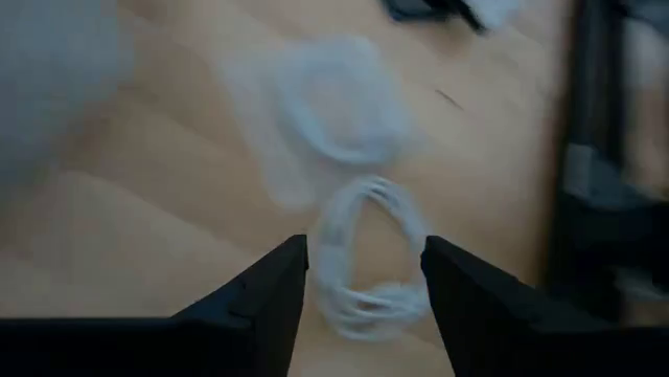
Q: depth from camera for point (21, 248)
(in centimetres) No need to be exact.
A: 14 cm
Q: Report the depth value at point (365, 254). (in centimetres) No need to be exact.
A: 20 cm
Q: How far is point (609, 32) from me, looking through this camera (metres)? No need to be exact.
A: 0.36 m
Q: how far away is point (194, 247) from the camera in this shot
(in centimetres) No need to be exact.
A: 17 cm
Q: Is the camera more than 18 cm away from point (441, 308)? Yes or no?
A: no
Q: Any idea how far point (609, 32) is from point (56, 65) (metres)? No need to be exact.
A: 0.48 m
